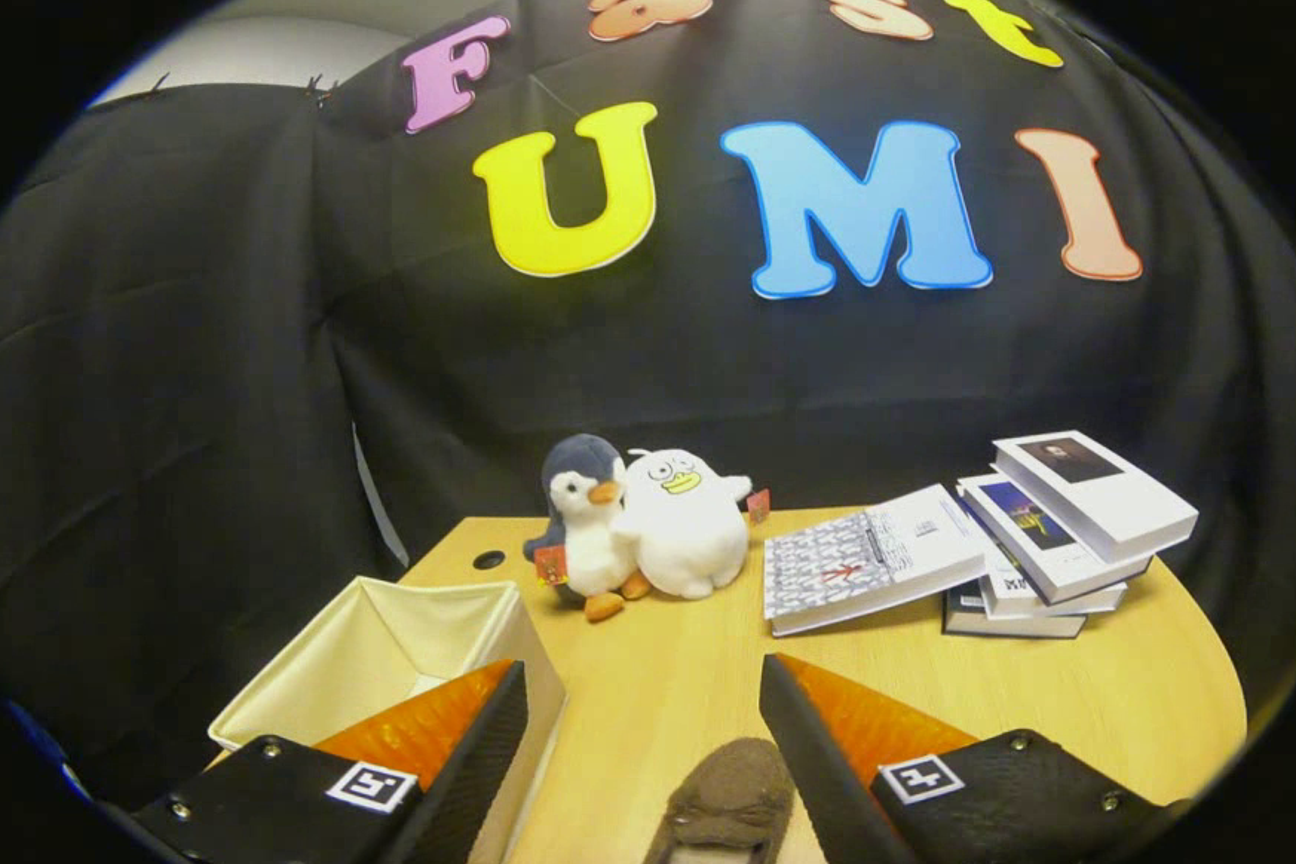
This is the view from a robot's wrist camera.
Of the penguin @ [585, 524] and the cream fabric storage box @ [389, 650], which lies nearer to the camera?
cream fabric storage box
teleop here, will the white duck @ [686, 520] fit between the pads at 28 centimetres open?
yes
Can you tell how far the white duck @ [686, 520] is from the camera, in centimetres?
55.5
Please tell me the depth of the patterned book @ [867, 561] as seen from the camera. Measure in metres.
0.488
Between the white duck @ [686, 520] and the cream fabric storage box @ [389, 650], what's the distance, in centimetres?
36.6
